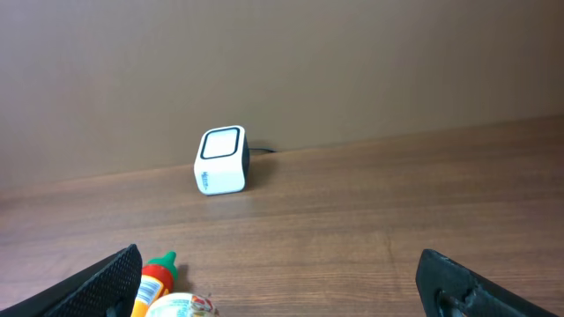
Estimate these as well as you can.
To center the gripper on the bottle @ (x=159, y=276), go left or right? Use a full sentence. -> To reach the bottle @ (x=159, y=276), the hand has to go left.
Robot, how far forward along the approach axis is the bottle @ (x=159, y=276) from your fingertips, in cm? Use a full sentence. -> The forward distance from the fingertips along the tool axis to the bottle @ (x=159, y=276) is 15 centimeters.
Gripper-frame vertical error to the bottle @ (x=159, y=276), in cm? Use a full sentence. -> To line the gripper up with the bottle @ (x=159, y=276) in its own frame, it must move 17 centimeters down.
